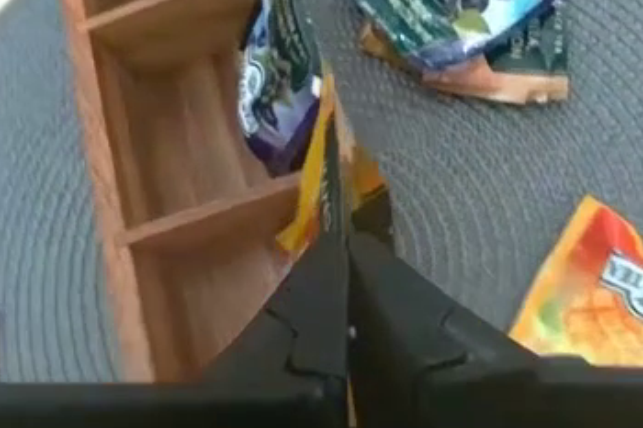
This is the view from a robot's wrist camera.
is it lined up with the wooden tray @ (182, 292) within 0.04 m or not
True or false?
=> False
